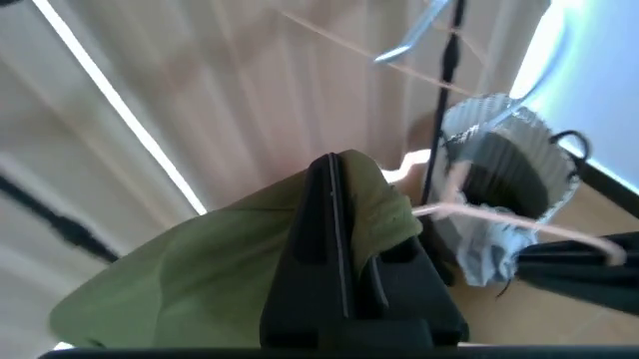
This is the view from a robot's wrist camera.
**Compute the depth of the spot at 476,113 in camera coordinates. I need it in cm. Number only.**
102.0

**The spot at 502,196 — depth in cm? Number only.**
111.1

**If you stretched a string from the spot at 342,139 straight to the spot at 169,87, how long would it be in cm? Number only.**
51.7

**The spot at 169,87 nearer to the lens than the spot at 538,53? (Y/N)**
Y

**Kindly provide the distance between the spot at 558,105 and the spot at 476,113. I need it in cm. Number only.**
50.8

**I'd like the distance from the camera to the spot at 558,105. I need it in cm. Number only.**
126.2

